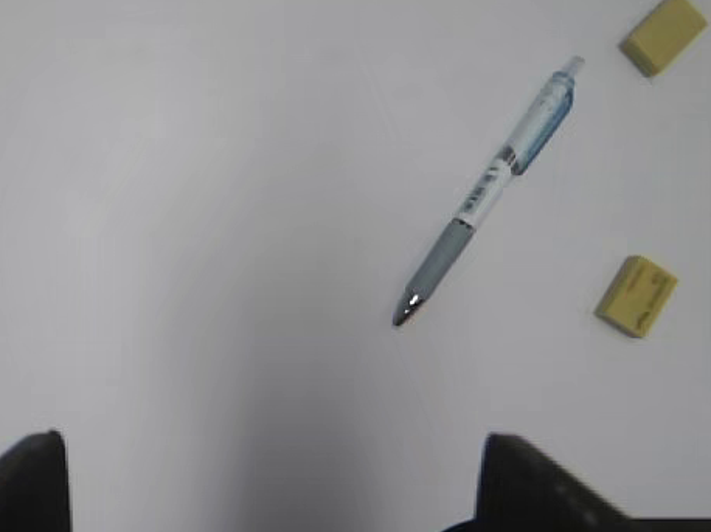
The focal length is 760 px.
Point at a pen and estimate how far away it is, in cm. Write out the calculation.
Pixel: (553, 103)
Edge pixels: (397, 324), (583, 61)
Size in the image = √((583 − 397)² + (324 − 61)²) = 322 px
Real size ≈ 14.8 cm
Distance = focal length × real size / size in the image = 760 × 14.8 / 322 = 34.9 cm
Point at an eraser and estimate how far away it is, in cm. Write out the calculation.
Pixel: (669, 28)
Edge pixels: (646, 17), (680, 51)
Size in the image = √((680 − 646)² + (51 − 17)²) = 48 px
Real size ≈ 2.2 cm
Distance = focal length × real size / size in the image = 760 × 2.2 / 48 = 34.8 cm
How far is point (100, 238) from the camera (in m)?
0.34
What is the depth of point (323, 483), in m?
0.35
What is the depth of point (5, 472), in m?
0.10
